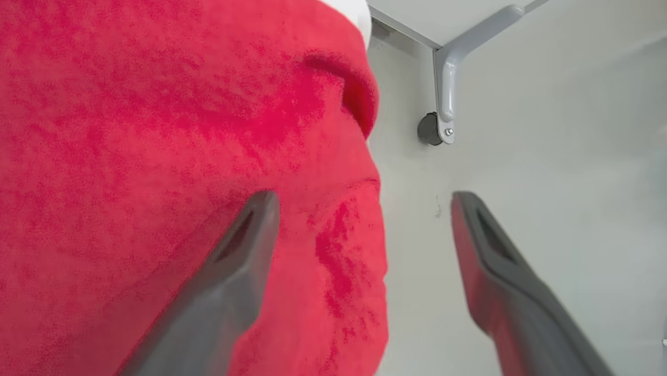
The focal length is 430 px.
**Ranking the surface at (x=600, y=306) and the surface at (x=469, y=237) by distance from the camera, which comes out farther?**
the surface at (x=600, y=306)

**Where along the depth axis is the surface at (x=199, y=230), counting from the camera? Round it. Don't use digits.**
twelve centimetres

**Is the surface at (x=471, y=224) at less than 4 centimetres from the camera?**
no

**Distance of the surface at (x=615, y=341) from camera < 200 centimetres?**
yes

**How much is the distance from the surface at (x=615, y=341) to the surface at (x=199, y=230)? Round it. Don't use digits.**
one hundred forty-six centimetres

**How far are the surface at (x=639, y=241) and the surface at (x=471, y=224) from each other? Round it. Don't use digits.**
one hundred seventy-six centimetres

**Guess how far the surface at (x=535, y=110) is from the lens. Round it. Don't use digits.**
one hundred twenty-eight centimetres

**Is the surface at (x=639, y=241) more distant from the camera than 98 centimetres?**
yes

